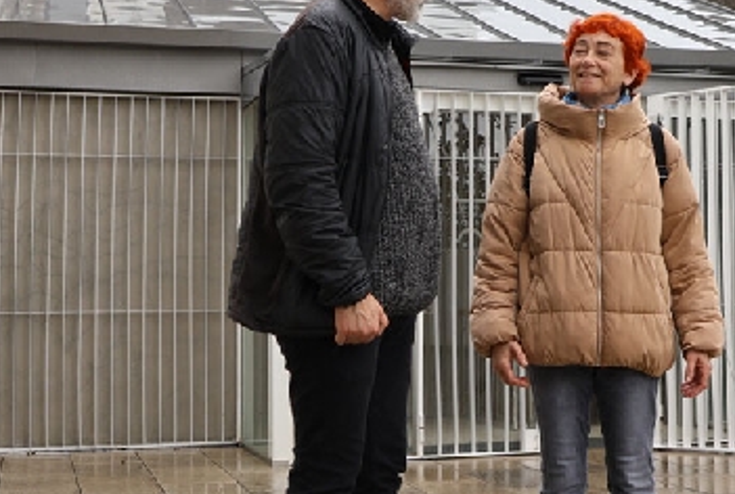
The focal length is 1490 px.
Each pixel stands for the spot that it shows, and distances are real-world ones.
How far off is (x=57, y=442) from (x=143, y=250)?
136cm

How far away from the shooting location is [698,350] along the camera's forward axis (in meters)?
4.07

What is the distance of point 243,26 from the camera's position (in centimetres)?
1037

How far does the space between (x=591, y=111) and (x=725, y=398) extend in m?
5.59

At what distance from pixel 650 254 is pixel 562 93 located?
0.56 meters

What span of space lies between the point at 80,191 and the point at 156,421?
5.27 feet

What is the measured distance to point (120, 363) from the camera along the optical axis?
32.8 feet

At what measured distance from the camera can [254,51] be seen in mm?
10000

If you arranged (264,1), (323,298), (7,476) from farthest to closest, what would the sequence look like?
(264,1) → (7,476) → (323,298)

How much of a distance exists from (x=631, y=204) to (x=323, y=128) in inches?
37.6

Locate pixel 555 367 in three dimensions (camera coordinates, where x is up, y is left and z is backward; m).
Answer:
(-0.33, -0.51, -4.03)

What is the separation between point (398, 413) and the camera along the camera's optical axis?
387 cm

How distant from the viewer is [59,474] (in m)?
8.70

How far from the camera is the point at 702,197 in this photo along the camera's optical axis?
925 cm

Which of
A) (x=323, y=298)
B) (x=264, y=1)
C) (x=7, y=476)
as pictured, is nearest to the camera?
(x=323, y=298)

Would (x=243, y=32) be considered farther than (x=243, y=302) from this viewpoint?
Yes

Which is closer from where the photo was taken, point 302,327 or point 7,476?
point 302,327

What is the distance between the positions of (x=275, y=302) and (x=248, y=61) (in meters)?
6.57

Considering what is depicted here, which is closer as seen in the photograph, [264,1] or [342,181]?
[342,181]

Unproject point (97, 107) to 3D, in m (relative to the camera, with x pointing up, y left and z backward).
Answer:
(0.92, 1.78, -9.93)

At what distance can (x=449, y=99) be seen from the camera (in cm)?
924

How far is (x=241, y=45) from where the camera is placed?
9.93m

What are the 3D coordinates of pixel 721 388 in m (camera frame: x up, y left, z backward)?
(-0.88, -2.21, -9.21)
